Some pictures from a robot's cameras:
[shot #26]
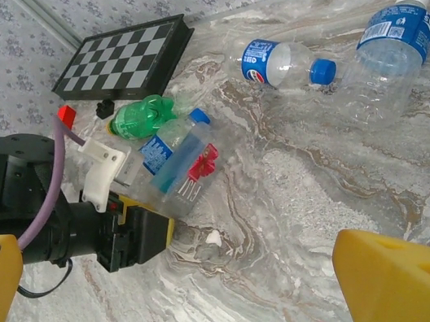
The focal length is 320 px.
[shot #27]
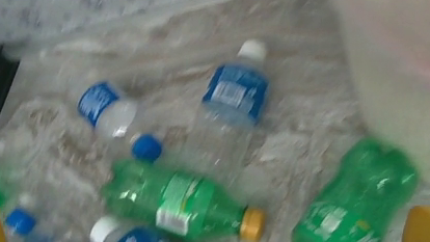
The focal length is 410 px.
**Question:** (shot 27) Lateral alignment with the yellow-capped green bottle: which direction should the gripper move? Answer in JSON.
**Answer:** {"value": "right"}

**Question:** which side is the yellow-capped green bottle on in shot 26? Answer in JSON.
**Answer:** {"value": "left"}

